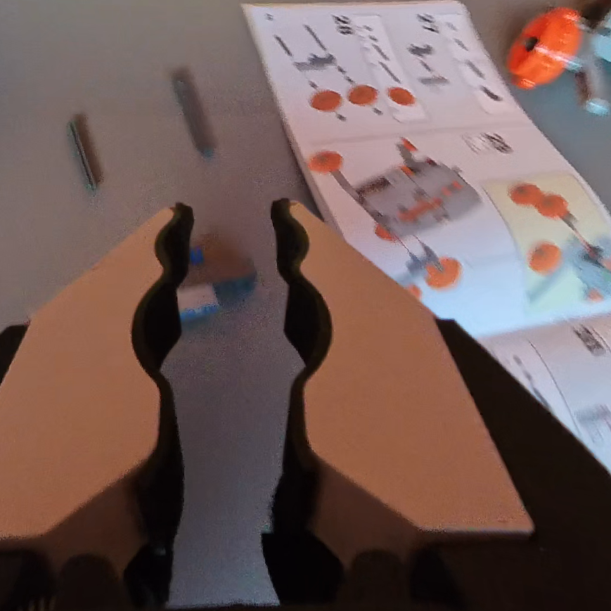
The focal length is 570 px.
If I drew a straight line from the point at 209,219 to the point at 403,383, how long would it be, in meters? Roughly is fine.
0.15 m
Compare the point at 209,219 with the point at 403,417: which one is closer to the camera?
the point at 403,417
For the point at 8,276 and the point at 337,247, which is farther from the camera?
the point at 8,276
